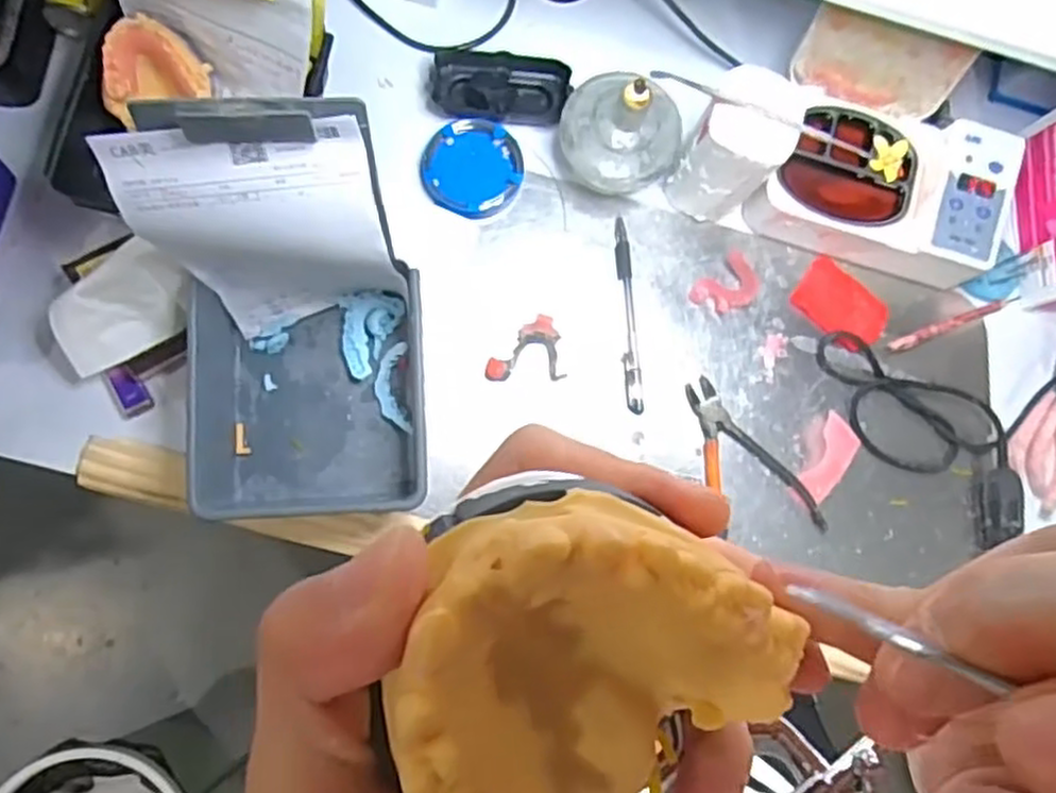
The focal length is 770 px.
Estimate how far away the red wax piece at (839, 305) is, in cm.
64.2
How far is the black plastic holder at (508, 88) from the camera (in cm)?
62.8
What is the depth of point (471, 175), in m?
0.612
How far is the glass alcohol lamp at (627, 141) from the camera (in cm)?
58.6
